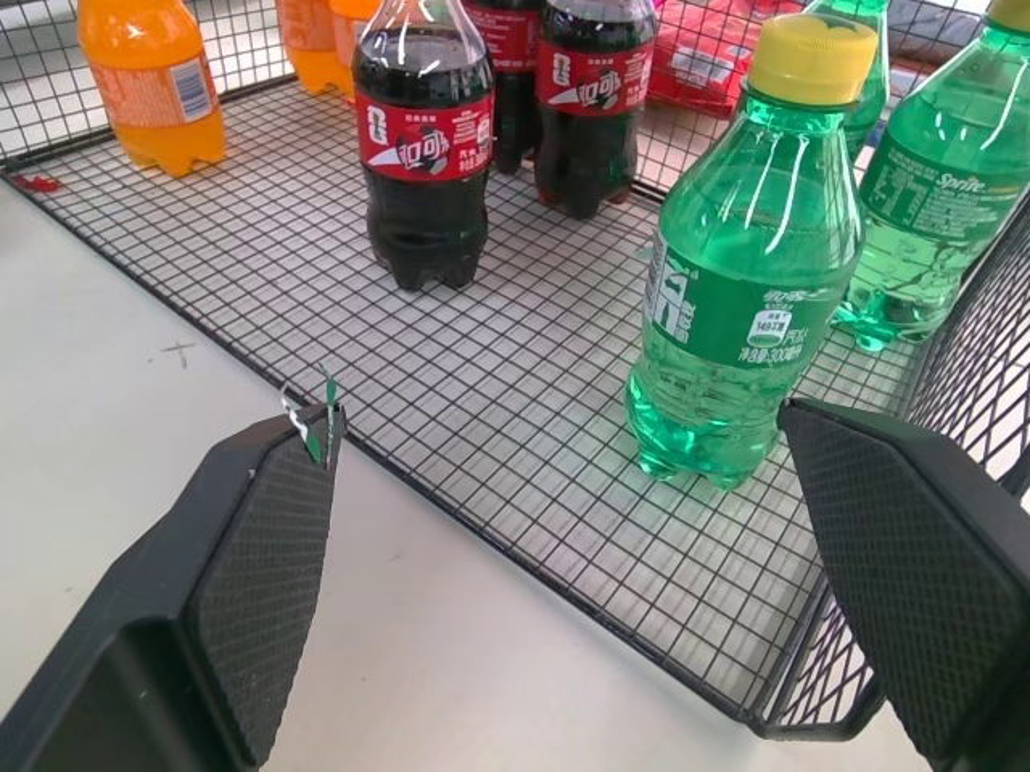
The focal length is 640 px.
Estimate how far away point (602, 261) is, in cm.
36.8
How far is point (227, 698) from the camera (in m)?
0.062
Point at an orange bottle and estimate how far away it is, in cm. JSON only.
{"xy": [140, 47], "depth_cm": 33.9}
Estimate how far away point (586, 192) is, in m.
0.375
